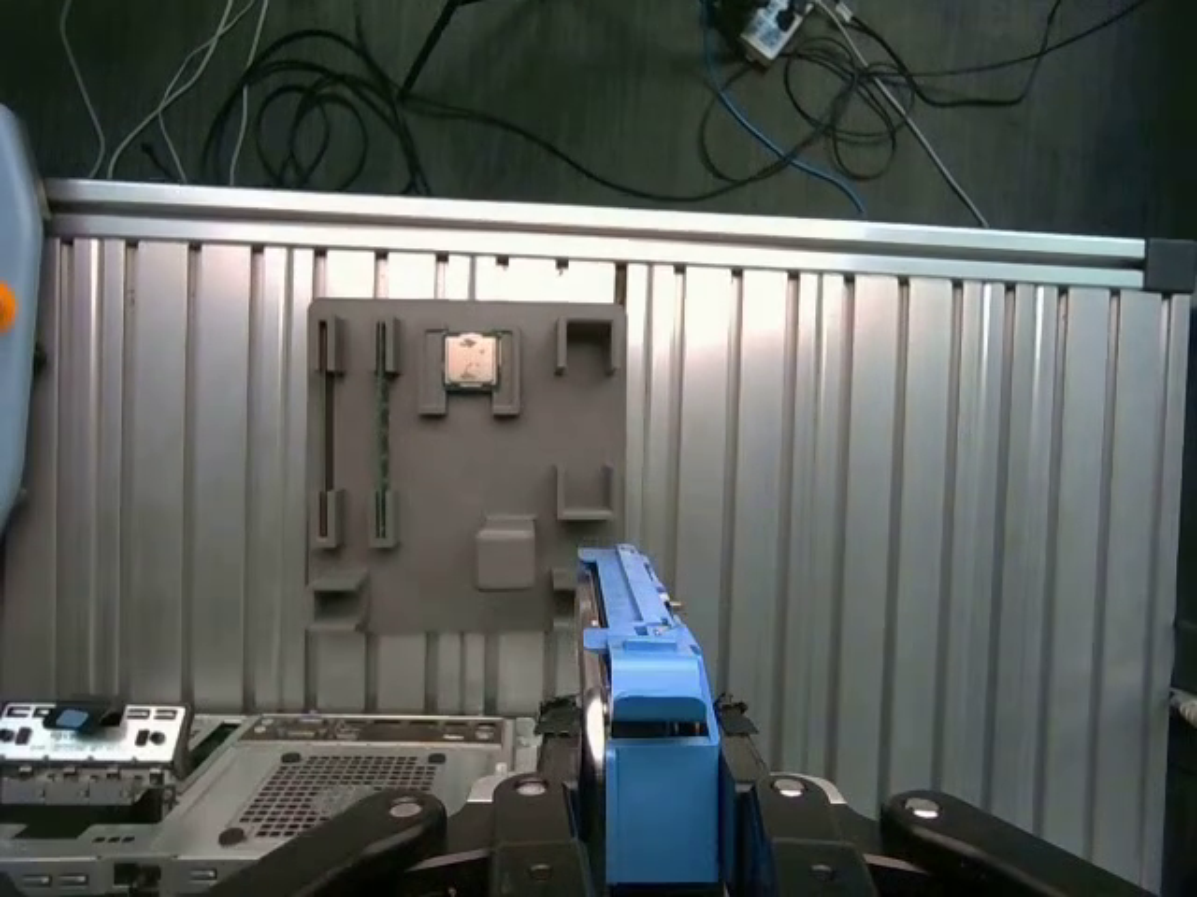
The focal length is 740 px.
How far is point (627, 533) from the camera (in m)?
0.504
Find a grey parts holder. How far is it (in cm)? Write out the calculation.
Pixel: (468, 438)
Edge pixels: (467, 303), (467, 630)
Apparent span = 630 - 303 = 327 px
True span ≈ 21.6 cm
Depth = focal length · true span / apparent span = 740 · 21.6 / 327 = 48.9 cm
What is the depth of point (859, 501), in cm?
51.8
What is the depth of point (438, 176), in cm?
131.4
